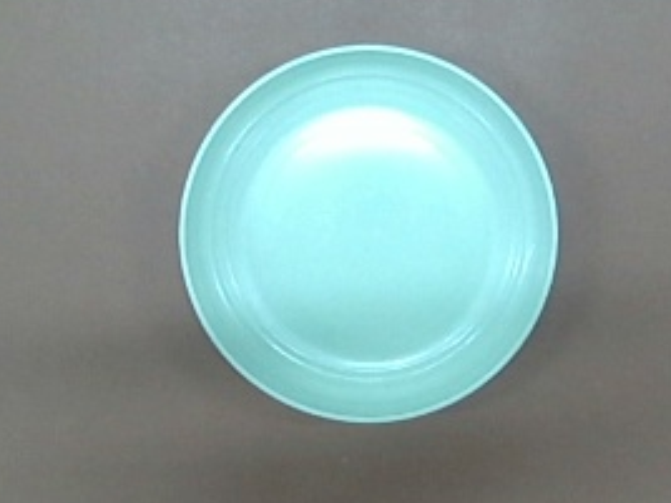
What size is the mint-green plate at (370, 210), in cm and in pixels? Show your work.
Actual size ≈ 19.6 cm
Edge pixels: (179, 233), (556, 233)
Size in pixels = 556 - 179 = 377 px
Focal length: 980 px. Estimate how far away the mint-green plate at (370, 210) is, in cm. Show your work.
Distance from the camera = focal length · actual size / size in pixels = 980 · 19.6 / 377 = 50.9 cm
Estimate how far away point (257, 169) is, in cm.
51.9
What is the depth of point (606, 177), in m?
0.53
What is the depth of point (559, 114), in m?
0.52
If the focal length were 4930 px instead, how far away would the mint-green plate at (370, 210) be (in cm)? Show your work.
Distance from the camera = focal length · actual size / size in pixels = 4930 · 19.6 / 377 = 256.3 cm
